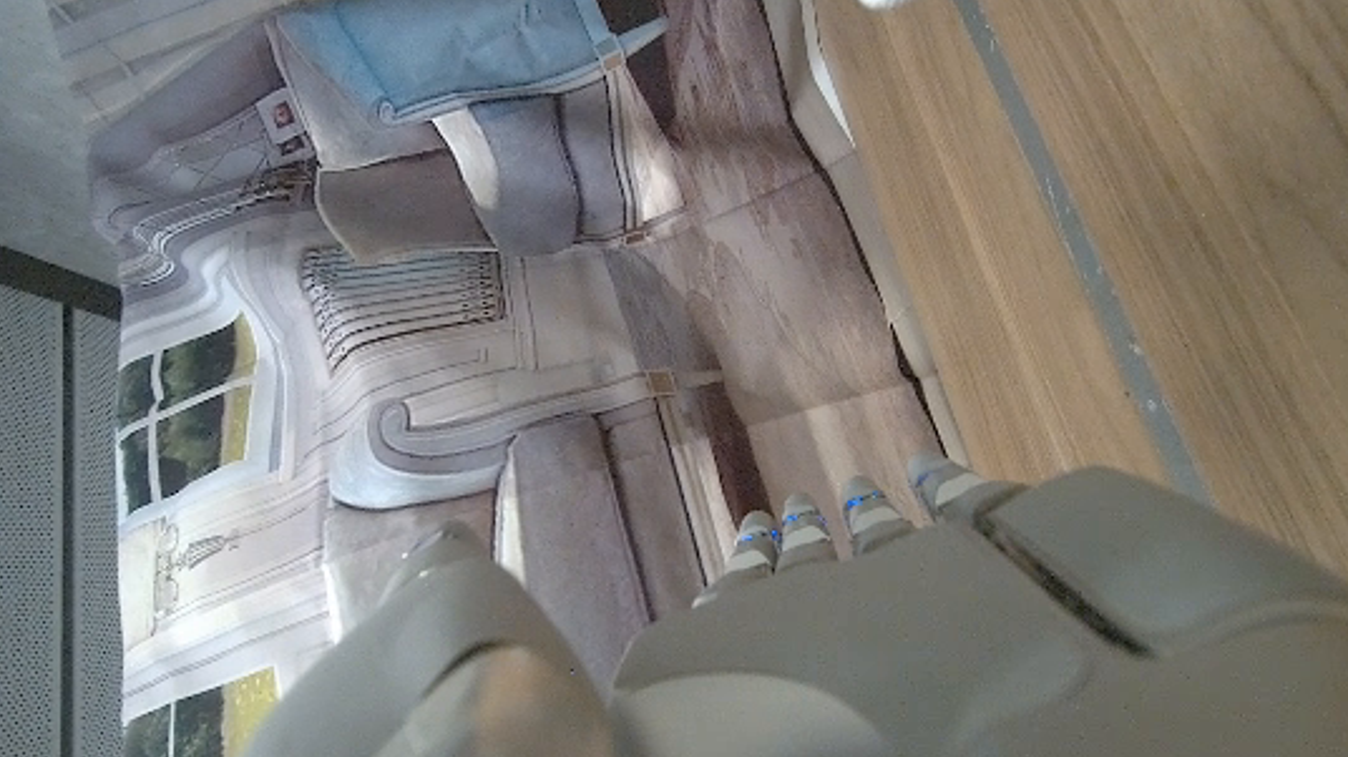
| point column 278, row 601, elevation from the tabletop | 61 cm. |
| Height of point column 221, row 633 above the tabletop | 68 cm. |
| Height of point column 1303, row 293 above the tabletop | 0 cm. |
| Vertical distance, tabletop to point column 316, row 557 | 56 cm. |
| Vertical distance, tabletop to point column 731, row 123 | 11 cm. |
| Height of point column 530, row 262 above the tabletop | 35 cm. |
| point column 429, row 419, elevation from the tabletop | 44 cm. |
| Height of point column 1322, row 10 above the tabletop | 0 cm. |
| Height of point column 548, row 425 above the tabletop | 34 cm. |
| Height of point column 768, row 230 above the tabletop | 11 cm. |
